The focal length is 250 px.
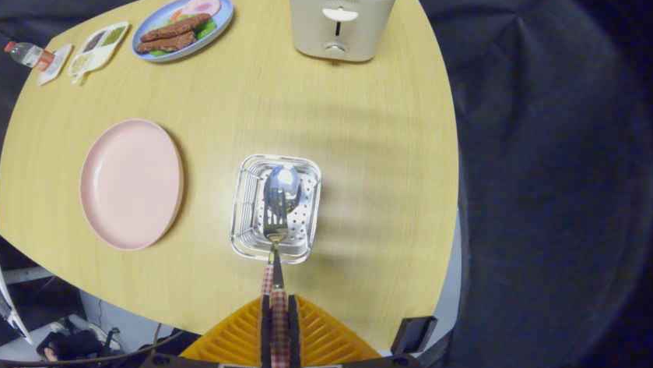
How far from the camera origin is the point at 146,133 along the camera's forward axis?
0.989 ft

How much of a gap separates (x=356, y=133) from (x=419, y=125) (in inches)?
3.97

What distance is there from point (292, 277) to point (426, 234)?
19.6 centimetres

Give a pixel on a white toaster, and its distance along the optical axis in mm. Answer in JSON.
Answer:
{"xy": [341, 10], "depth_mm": 220}

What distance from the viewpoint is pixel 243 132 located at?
1.077ft

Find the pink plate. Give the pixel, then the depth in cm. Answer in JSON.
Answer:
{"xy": [131, 185], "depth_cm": 29.6}

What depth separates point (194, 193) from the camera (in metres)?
0.312

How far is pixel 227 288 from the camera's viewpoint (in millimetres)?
303

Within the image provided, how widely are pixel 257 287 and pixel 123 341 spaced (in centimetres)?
182.0

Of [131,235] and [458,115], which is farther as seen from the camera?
[458,115]

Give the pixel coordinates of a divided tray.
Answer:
[98, 47]

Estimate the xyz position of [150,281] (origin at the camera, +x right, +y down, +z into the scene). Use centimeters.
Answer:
(-26.9, 17.7, 29.2)

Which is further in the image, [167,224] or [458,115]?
[458,115]

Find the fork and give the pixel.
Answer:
(274,222)

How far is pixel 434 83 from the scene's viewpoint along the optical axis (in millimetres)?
360

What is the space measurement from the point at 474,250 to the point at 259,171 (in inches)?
43.61

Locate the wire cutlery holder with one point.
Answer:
[251, 175]

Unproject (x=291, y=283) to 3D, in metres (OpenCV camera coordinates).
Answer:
(-0.042, 0.149, 0.304)

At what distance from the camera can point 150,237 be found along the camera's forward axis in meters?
0.285

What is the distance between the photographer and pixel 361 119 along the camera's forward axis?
13.54 inches

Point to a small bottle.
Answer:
(27, 54)

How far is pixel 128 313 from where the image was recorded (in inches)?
38.75

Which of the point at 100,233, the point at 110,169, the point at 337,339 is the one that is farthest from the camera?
the point at 110,169
